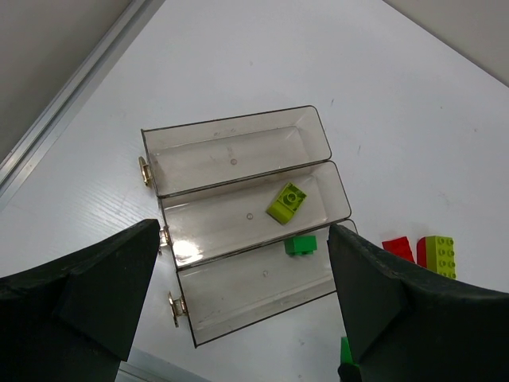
In the picture, would the small green lego located at (290, 198) be moved right or left to get to the yellow-green lego located at (441, 263)?
1: left 2: right
Answer: 2
Is the gripper's fingertip position short of the small green lego located at (290, 198) after moving 100 mm forward?
1: Yes 2: No
Answer: 1
If the robot picked up the yellow-green lego located at (441, 263) and carried it over to the small green lego located at (290, 198), would it move up or down in the image?
1: down 2: up
Answer: 2
